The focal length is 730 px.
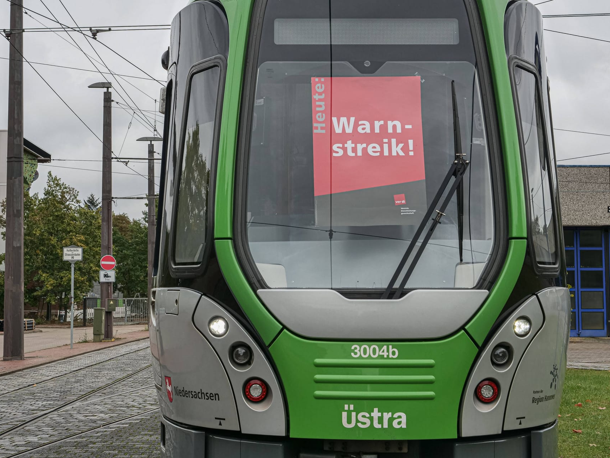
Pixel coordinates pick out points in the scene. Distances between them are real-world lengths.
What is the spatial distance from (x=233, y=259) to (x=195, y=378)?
0.61 metres

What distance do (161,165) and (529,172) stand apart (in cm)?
211

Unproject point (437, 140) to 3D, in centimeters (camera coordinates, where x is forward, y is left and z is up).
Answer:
(377, -68, 46)

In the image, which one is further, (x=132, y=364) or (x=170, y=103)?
(x=132, y=364)

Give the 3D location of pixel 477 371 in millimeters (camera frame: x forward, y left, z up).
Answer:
(3389, -799, -661)

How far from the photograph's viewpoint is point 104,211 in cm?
2426

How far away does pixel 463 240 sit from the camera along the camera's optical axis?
3.63 metres

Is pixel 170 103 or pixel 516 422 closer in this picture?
pixel 516 422

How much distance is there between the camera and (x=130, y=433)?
7.15 m

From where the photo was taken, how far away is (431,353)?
133 inches

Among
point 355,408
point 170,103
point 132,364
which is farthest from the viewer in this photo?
point 132,364

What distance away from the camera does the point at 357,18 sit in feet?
12.8

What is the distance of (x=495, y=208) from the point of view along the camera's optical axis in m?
3.64

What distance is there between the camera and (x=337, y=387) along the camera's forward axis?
3.35 m

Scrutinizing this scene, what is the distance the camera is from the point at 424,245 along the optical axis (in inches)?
141

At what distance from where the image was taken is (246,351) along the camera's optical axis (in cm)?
345

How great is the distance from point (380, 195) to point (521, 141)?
79 centimetres

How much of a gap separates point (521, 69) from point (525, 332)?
1.40 metres

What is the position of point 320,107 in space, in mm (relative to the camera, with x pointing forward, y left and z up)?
(3825, -78, 635)

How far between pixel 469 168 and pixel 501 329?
83 centimetres

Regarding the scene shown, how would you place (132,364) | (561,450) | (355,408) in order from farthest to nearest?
(132,364) > (561,450) > (355,408)

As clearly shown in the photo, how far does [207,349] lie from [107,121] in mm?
21834
